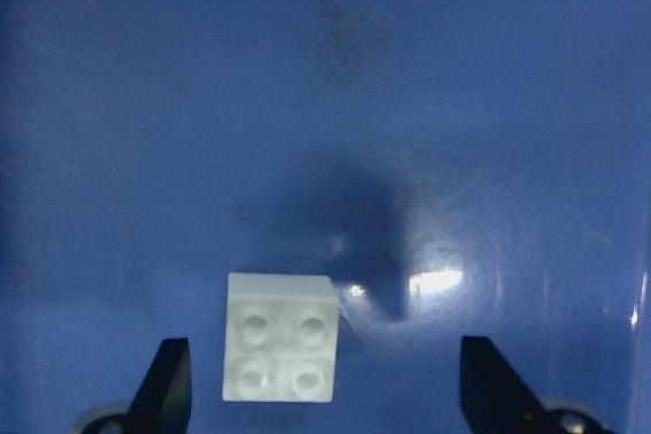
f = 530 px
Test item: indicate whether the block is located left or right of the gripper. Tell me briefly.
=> Left, judging by the image.
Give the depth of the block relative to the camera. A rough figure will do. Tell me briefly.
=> Approximately 158 millimetres.
